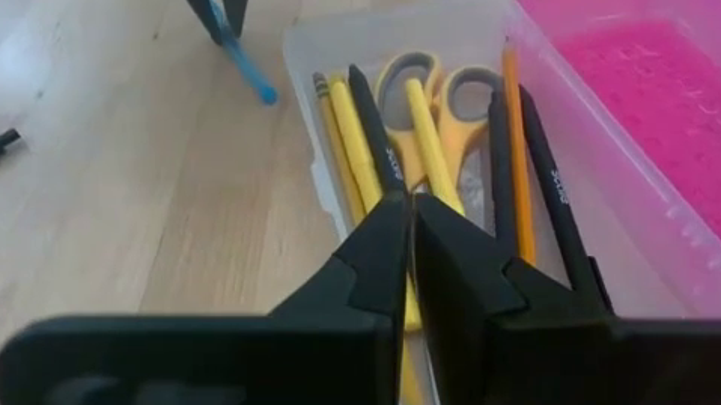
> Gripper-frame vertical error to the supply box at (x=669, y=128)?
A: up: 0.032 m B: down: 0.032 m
B
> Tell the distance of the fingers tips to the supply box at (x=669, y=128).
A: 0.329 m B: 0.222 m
B
